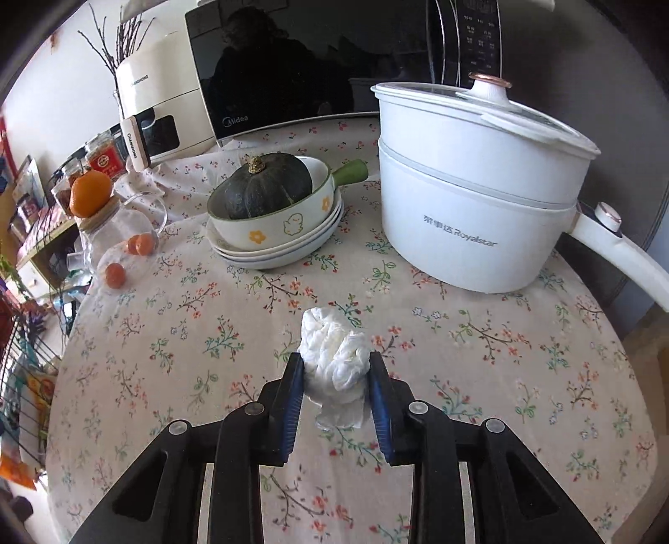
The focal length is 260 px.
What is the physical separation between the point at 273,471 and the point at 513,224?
10.23 inches

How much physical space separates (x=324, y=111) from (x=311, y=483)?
1.411 feet

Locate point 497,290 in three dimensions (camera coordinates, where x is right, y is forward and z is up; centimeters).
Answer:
(15.9, 21.9, 0.4)

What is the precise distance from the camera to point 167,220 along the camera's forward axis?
0.422 meters

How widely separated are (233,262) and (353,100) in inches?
11.11

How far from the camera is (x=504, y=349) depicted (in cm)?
19.6

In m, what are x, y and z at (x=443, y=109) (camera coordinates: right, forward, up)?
(0.070, 0.125, 0.121)

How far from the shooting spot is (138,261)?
1.125 ft

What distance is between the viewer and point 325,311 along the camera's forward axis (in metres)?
0.122

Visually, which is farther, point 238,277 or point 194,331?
point 238,277

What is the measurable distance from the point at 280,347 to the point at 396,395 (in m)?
0.157

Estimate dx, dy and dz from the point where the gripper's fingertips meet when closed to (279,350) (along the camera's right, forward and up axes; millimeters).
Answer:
(-51, 93, -13)

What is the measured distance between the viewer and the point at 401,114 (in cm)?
15.9

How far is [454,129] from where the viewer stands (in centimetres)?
13.2

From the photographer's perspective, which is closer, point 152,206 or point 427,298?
point 427,298

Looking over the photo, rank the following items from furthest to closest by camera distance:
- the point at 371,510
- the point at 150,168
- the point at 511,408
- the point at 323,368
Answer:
the point at 150,168
the point at 511,408
the point at 371,510
the point at 323,368

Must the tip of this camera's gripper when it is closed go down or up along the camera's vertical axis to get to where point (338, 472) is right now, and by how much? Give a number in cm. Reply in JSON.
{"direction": "down", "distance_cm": 8.9}

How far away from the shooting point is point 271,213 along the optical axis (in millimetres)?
230

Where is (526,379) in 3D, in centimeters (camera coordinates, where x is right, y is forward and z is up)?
(16.7, 17.3, -7.5)

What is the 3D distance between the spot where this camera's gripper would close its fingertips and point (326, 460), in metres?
0.088

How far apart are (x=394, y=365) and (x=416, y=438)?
0.139m

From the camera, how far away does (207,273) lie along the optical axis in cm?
30.2

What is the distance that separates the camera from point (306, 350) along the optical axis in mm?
115

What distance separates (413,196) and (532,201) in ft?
0.331

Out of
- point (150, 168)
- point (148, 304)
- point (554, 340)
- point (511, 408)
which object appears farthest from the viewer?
point (150, 168)

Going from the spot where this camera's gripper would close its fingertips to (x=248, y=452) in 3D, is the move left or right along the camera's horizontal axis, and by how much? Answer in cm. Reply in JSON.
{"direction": "left", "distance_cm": 2.5}

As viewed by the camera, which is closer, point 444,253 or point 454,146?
point 454,146
